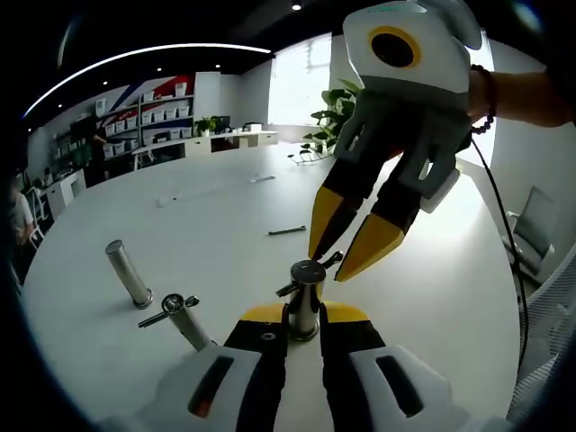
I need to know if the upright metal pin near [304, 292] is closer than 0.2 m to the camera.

Yes

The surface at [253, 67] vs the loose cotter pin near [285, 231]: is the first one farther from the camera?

Yes

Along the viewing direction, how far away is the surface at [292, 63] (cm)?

311.6 cm

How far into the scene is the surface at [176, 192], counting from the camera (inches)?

14.7 in

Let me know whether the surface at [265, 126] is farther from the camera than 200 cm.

Yes

